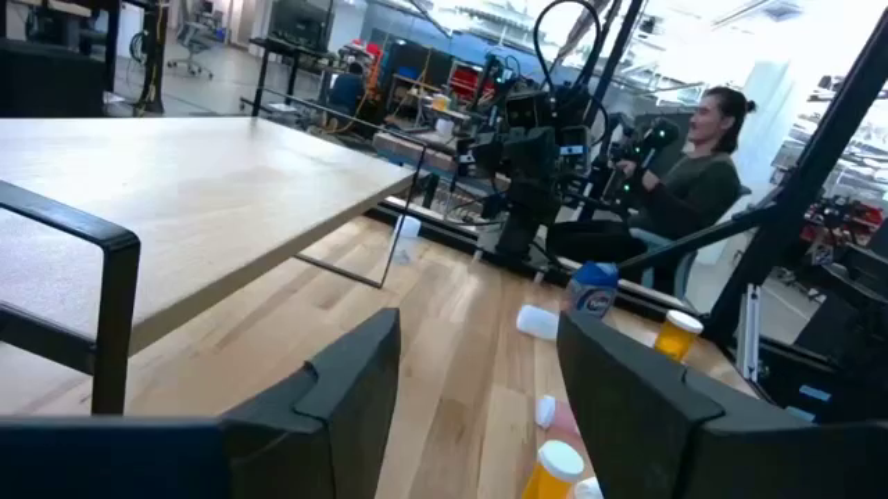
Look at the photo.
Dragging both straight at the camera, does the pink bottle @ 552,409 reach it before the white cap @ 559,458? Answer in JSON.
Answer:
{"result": "no"}
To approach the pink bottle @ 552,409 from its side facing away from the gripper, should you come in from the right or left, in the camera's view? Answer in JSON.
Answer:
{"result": "right"}
